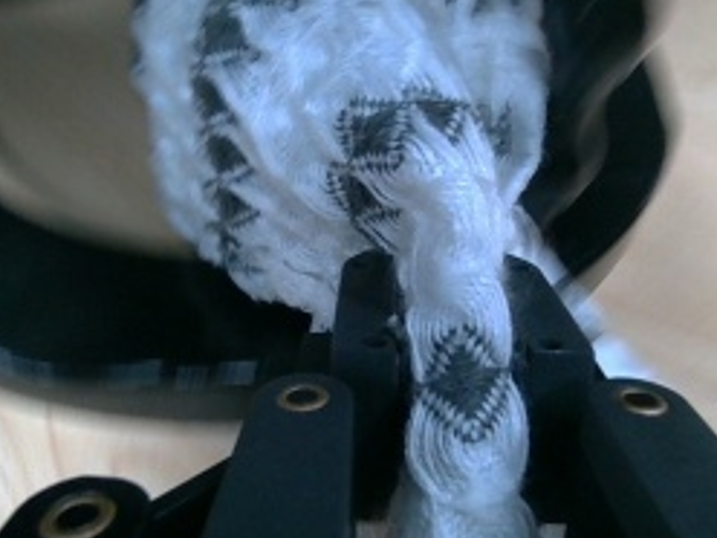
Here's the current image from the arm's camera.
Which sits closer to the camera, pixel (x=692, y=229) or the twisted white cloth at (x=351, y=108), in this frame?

The twisted white cloth at (x=351, y=108) is closer to the camera.

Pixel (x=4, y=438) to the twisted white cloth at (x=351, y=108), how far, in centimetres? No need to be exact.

Roughly 10 cm.

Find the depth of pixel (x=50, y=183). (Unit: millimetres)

About 177 mm from the camera.

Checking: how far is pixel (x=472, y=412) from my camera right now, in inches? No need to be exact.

Somewhere near 3 in.

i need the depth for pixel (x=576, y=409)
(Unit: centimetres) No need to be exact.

Estimated at 8 cm.

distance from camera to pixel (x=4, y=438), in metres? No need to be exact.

0.13 m.

